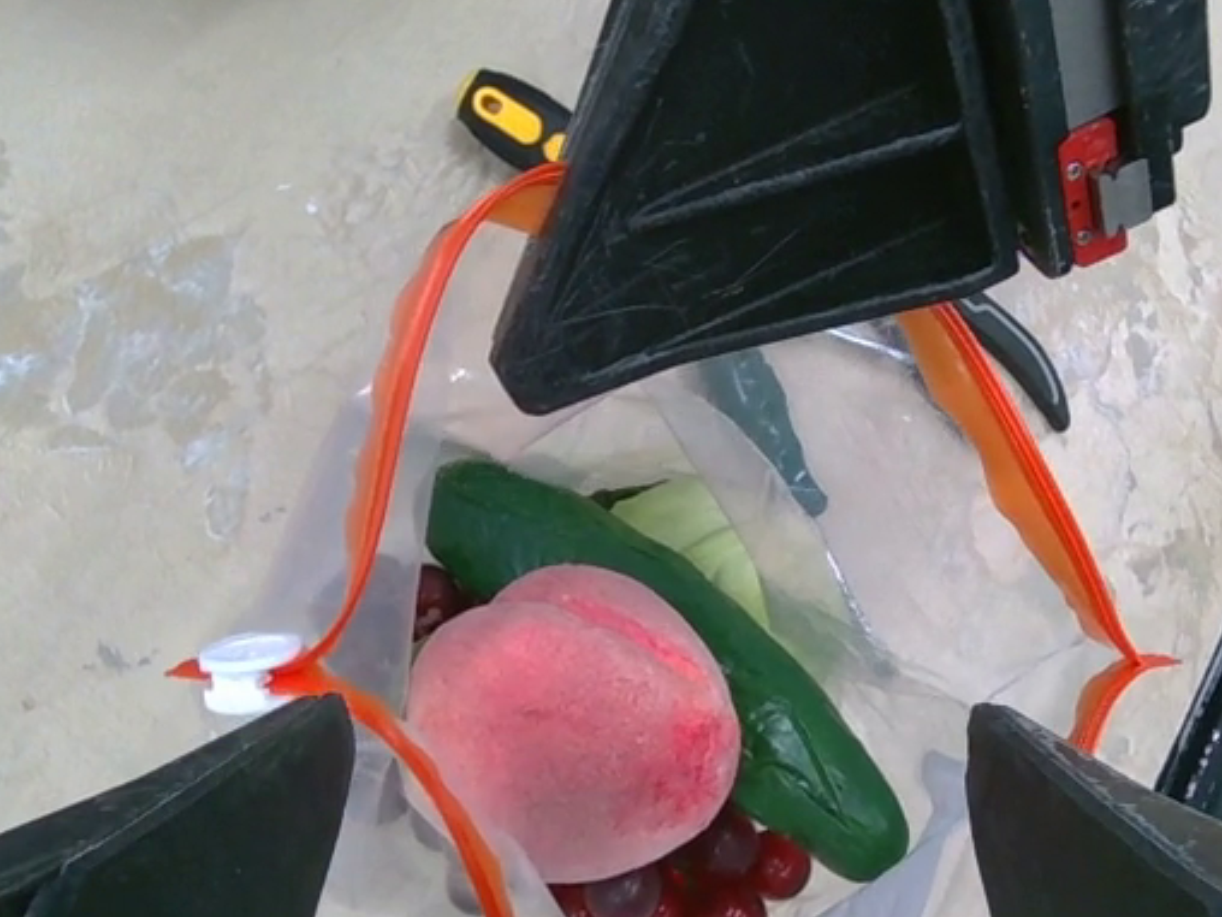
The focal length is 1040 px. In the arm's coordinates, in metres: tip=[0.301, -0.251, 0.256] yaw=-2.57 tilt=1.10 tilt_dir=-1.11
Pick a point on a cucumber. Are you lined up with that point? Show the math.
Cucumber: at (787, 776)
Going straight down, the gripper lands at: (598, 749)
Error right in the image ≈ 0.049 m
Error up in the image ≈ -0.004 m
Image right, in the arm's axes = (cos(yaw), sin(yaw)) = (cos(-2.57), sin(-2.57)) = (-0.841, -0.541)
Image up, in the arm's axes = (-sin(yaw), cos(yaw)) = (0.541, -0.841)
Move = error right * image right + error up * image up = 0.049 * (-0.841, -0.541) + (-0.004) * (0.541, -0.841) = (-0.043, -0.023) m
New position = tip + move = (0.301, -0.251) + (-0.043, -0.023) = (0.258, -0.274) m
Distance to move = sqrt((-0.043)^2 + (-0.023)^2) = 0.049 m
Lined up (within 0.02 m)? 0.049 >= 0.02, so no
